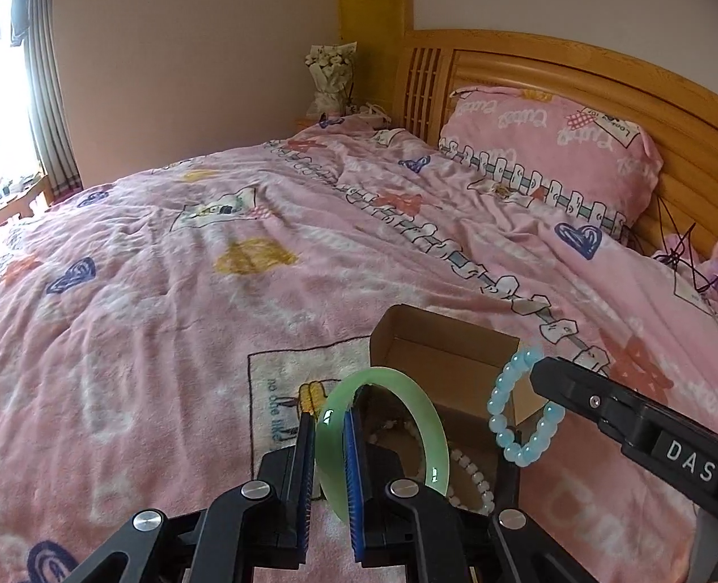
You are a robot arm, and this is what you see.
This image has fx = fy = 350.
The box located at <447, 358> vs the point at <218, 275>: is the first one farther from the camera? No
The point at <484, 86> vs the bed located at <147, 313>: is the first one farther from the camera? Yes
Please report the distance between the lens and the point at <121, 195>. 86.2 cm
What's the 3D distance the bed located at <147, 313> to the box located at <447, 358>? 38.9 cm
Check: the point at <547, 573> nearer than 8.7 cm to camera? Yes
